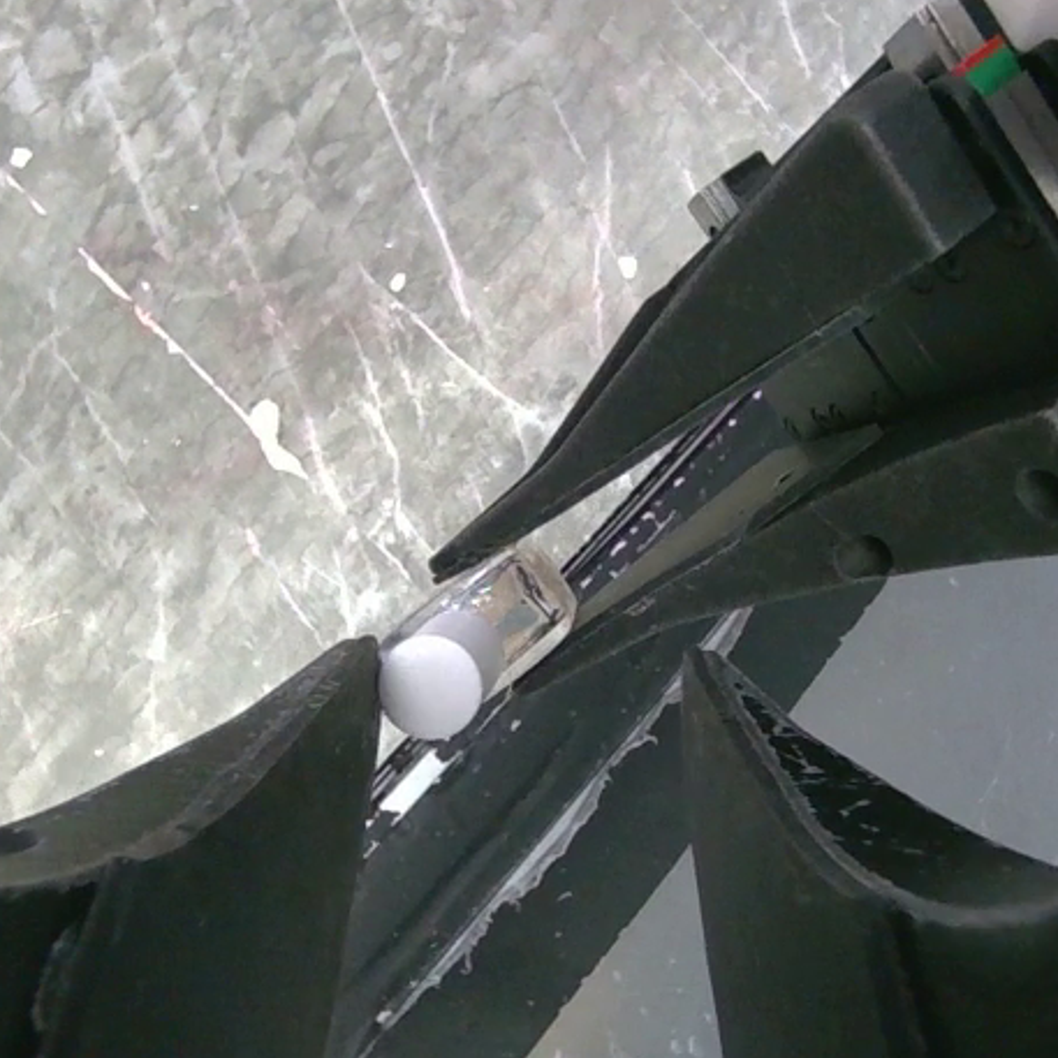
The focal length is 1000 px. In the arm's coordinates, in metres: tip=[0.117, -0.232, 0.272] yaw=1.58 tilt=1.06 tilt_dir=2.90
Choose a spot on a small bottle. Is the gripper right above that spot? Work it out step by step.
Small bottle: pixel (485, 630)
Spot straight below the gripper: (512, 662)
Gap right in the picture ≈ -0.003 m
Gap up in the picture ≈ 0.005 m
Picture right, in the arm's axes = (cos(yaw), sin(yaw)) = (cos(1.58), sin(1.58)) = (-0.009, 1.000)
Picture up, in the arm's axes = (-sin(yaw), cos(yaw)) = (-1.000, -0.009)
Move = gap right × picture right + gap up × picture up = -0.003 × (-0.009, 1.000) + 0.005 × (-1.000, -0.009) = (-0.005, -0.003) m
Goal = tip + move = (0.117, -0.232) + (-0.005, -0.003) = (0.112, -0.235) m
Distance to move = √((-0.005)² + (-0.003)²) = 0.006 m
Lined up (within 0.02 m)? 0.006 < 0.02, so yes
